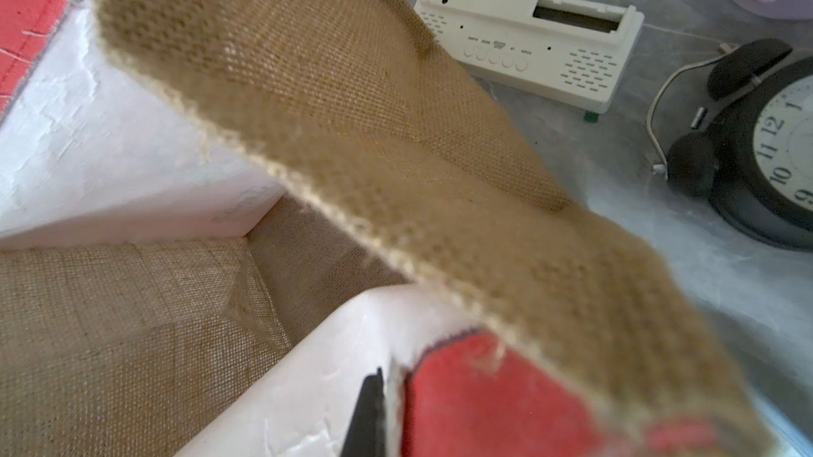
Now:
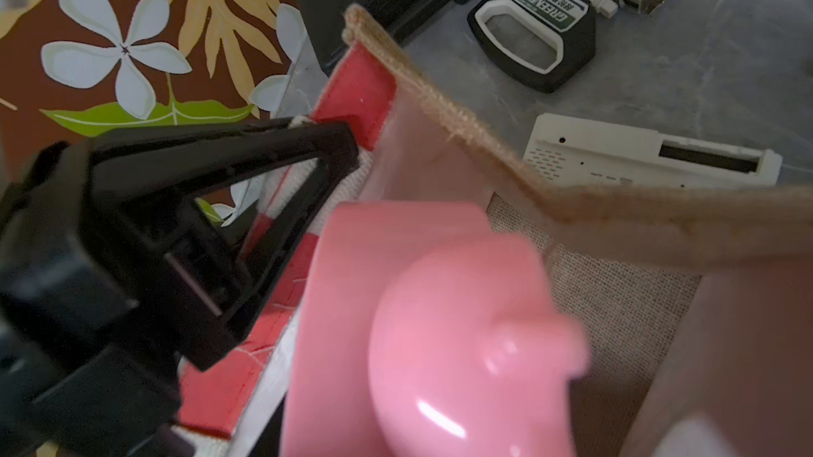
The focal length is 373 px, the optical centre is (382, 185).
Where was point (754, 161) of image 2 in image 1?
[617, 20]
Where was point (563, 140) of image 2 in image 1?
[446, 0]
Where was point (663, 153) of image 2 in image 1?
[536, 14]
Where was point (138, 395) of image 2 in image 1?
moved
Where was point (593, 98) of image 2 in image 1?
out of view
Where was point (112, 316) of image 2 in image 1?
moved
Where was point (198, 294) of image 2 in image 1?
out of view
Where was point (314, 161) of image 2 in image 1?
out of view
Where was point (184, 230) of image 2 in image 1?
moved
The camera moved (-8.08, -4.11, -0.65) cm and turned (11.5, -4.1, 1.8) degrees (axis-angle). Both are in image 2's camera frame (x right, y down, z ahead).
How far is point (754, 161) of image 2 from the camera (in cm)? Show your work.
Same point in image 1: (617, 20)
Lens distortion: small, but non-square pixels can throw off triangulation
Estimated depth ≈ 24.6 cm
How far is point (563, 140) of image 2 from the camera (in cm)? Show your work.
Same point in image 1: (446, 0)
Lens distortion: small, but non-square pixels can throw off triangulation
Estimated depth ≈ 30.7 cm
